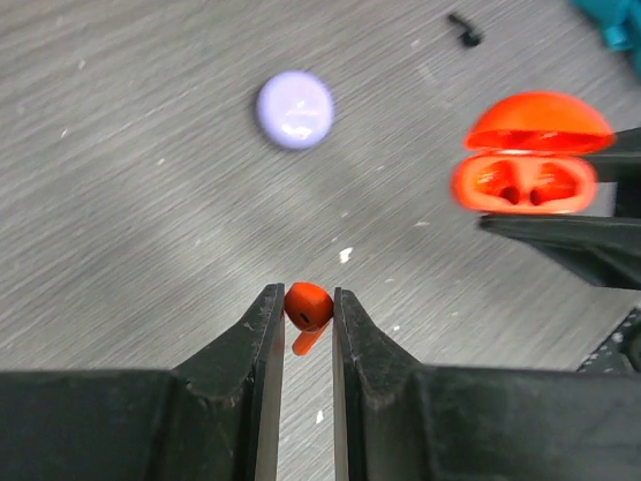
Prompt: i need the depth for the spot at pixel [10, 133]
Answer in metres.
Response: The depth is 0.242 m.

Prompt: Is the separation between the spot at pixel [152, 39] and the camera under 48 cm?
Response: yes

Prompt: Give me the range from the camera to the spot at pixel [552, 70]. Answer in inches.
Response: About 15.3 in.

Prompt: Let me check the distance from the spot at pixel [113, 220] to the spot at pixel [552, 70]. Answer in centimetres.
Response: Straight line: 36.9 cm.

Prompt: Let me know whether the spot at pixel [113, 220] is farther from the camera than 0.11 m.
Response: yes

